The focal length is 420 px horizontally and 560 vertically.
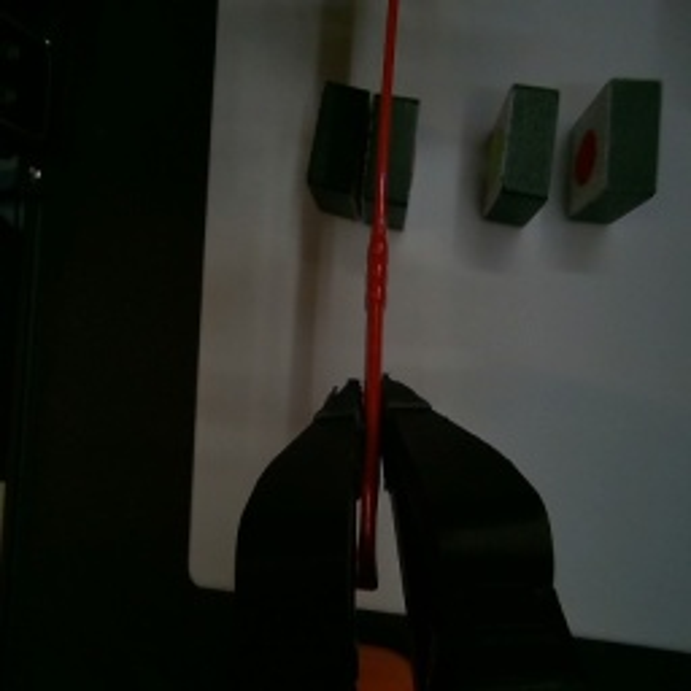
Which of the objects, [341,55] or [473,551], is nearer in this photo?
[473,551]

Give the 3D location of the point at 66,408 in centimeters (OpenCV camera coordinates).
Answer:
(-15.4, 2.6, 22.8)

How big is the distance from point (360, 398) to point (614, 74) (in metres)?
0.177

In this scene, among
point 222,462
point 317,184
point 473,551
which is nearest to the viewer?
point 473,551

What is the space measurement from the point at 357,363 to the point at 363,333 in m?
0.011

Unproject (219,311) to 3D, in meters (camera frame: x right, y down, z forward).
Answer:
(-0.066, -0.013, 0.218)

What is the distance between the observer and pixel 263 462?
8.49 inches

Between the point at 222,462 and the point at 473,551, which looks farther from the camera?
the point at 222,462

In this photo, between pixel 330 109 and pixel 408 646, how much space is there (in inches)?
7.55

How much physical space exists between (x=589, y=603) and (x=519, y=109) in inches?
6.71

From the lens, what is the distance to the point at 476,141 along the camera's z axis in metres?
0.202

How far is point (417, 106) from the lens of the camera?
17.2cm

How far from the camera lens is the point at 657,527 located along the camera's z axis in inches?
7.60

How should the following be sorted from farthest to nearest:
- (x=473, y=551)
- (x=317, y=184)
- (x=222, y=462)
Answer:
(x=222, y=462)
(x=317, y=184)
(x=473, y=551)

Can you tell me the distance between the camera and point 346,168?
0.580 feet

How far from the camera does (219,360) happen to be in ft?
0.715

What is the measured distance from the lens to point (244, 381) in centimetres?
21.6

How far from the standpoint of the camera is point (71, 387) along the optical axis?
228mm

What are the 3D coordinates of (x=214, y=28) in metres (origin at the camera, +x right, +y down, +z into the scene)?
(-0.069, -0.124, 0.217)

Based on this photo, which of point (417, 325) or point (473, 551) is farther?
point (417, 325)

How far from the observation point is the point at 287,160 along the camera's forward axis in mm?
213

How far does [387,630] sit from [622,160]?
0.187 metres

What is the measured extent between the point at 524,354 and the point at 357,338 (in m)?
0.080
